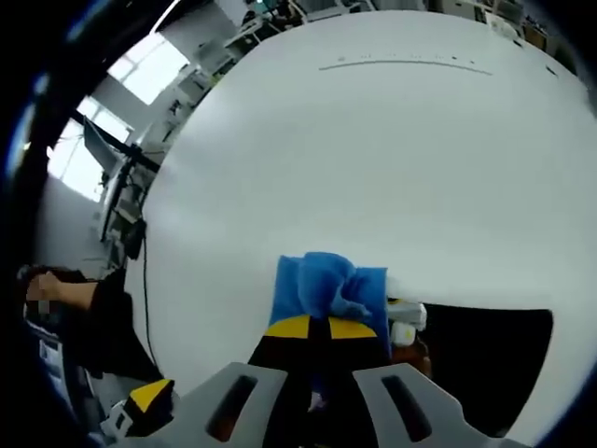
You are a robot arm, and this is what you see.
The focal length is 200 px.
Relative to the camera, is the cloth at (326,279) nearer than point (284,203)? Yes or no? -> yes
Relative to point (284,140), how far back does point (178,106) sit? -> 2.784 metres
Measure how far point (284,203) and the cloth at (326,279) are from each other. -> 0.097 metres
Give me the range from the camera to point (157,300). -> 0.235 metres
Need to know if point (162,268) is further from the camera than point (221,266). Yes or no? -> yes
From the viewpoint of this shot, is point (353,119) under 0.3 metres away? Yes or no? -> yes
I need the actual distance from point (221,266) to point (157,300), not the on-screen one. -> 0.183 metres
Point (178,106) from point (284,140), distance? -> 4.813 metres
